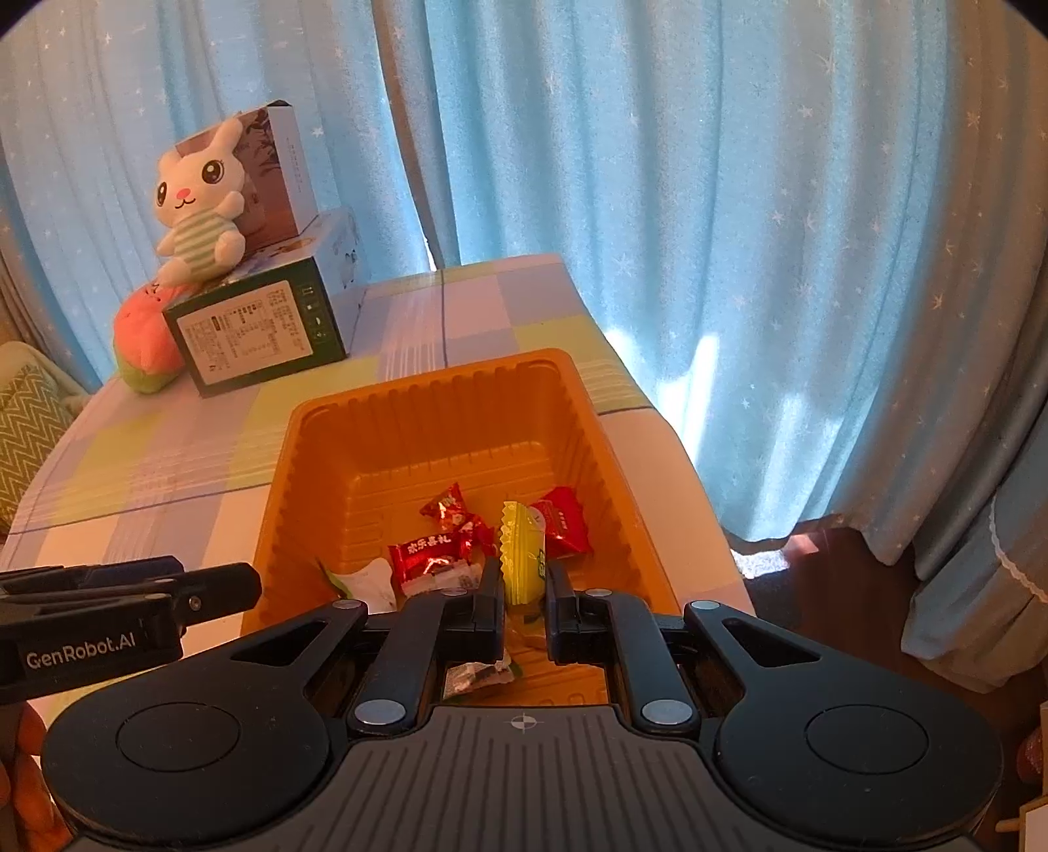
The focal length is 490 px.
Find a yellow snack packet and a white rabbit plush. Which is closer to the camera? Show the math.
Yellow snack packet: at (523, 551), depth ≈ 12.5 cm
White rabbit plush: at (197, 204), depth ≈ 39.8 cm
Comparison: 12.5 < 39.8
Answer: yellow snack packet
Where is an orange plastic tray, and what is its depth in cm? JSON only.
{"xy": [315, 420], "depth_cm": 34.8}
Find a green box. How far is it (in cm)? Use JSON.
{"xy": [256, 335], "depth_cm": 47.5}
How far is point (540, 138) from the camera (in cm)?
60.8
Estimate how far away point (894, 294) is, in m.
0.617
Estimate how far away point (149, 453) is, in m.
0.445
